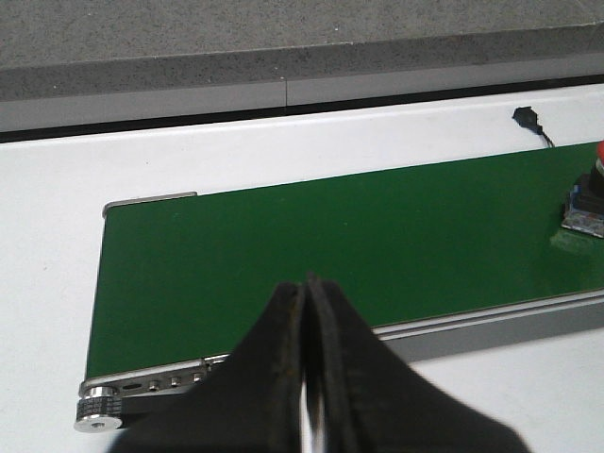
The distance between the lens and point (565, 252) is 36.1 cm.
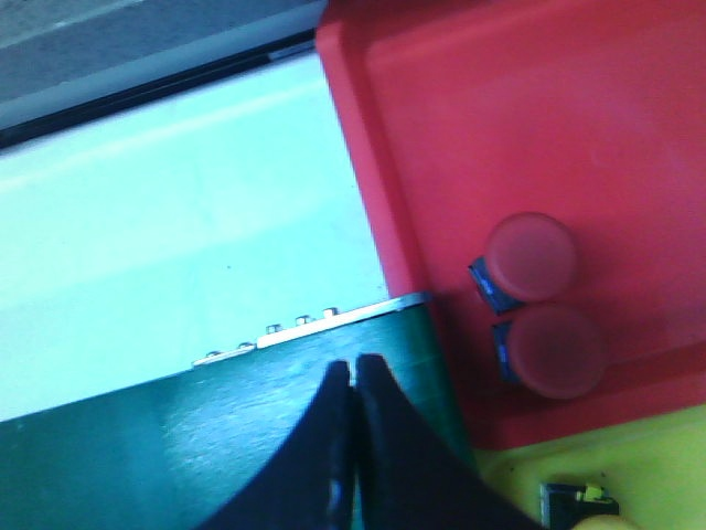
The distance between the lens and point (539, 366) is 21.9 cm.
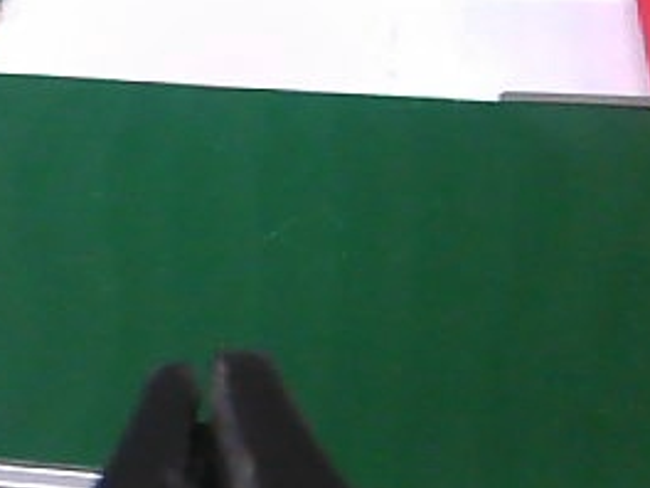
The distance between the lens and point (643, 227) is 37.5 cm.
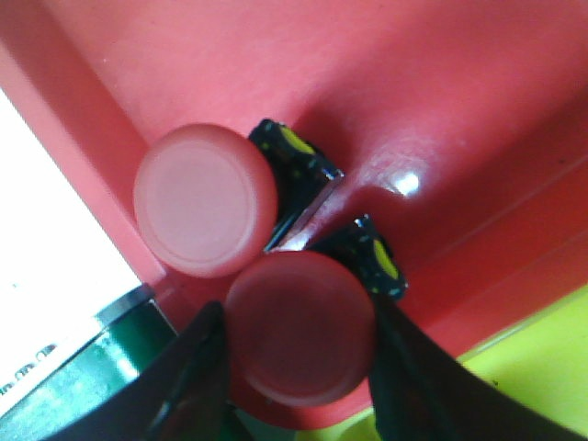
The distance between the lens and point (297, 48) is 17.7 cm.
